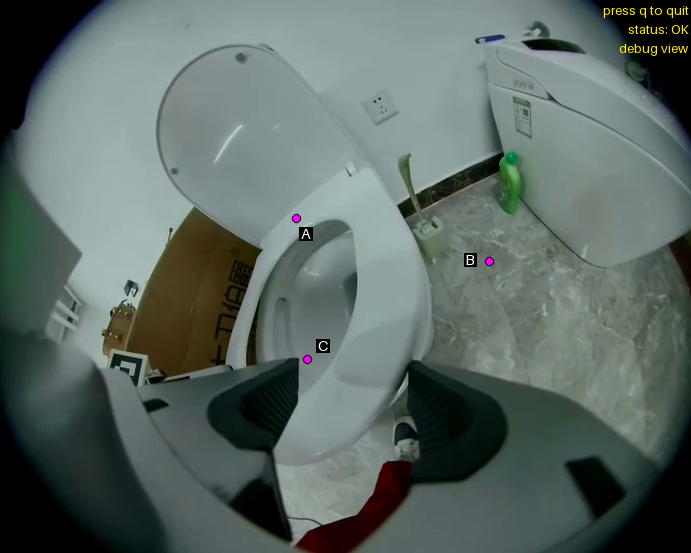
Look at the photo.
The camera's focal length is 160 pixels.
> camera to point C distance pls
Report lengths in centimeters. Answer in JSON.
{"answer_cm": 32.7}
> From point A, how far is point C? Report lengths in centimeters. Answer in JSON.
{"answer_cm": 30.5}
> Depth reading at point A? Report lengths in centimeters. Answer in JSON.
{"answer_cm": 33.3}
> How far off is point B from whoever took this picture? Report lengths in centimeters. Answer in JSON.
{"answer_cm": 42.9}
